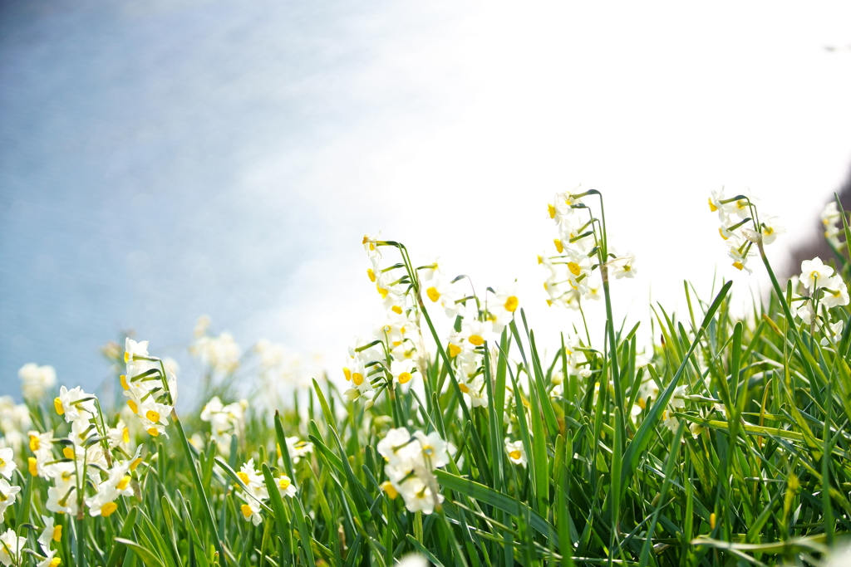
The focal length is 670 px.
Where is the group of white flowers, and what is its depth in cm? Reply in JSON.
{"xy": [577, 254], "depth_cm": 54.3}
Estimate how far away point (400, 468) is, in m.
0.41
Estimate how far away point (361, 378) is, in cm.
56.2
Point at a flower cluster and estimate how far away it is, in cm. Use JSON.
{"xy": [387, 334], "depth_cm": 57.5}
